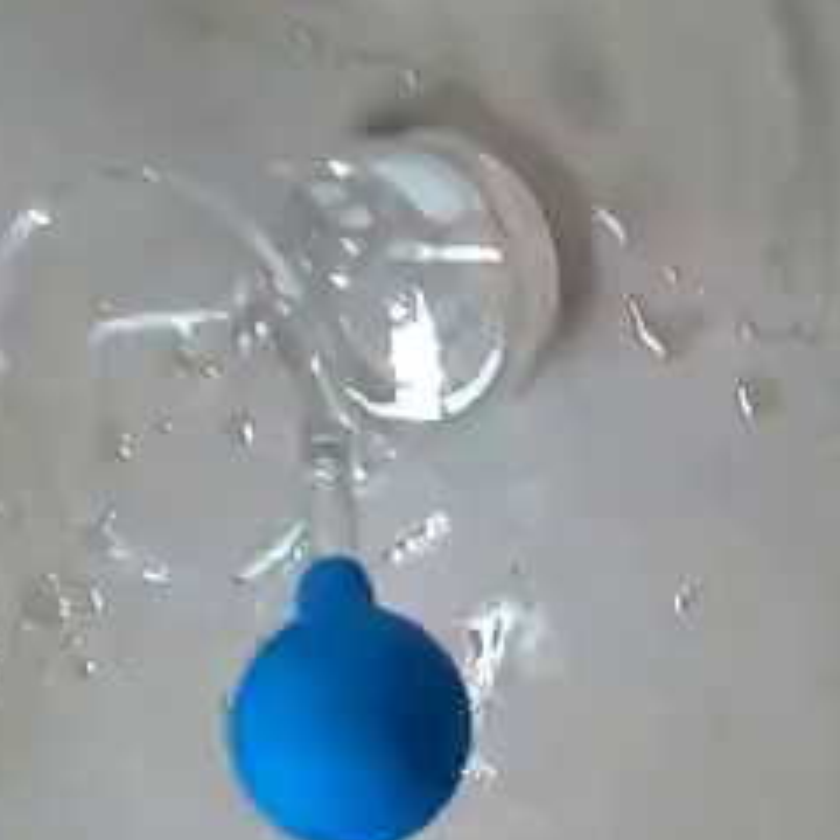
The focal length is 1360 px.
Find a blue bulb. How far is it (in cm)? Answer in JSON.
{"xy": [348, 712], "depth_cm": 17.3}
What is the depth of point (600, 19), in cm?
34.0
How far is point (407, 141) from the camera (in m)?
0.38
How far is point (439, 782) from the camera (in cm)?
17.8
